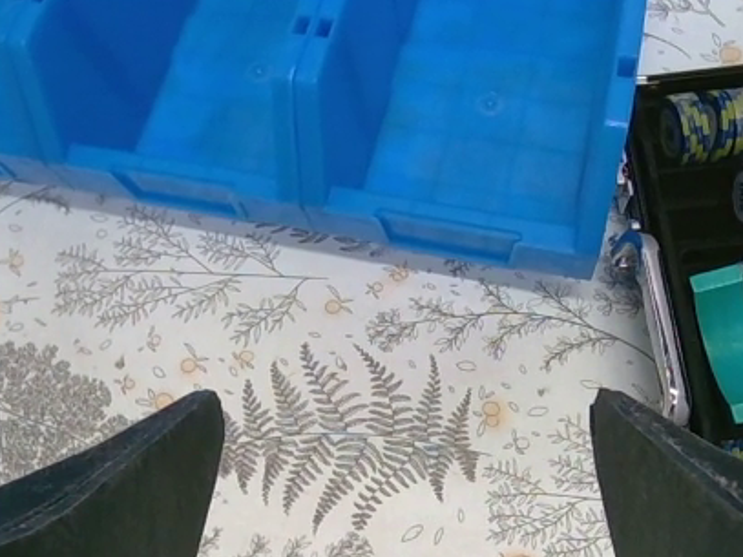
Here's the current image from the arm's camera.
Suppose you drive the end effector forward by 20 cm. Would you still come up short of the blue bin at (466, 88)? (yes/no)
yes
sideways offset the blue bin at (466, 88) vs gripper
3.4 cm right
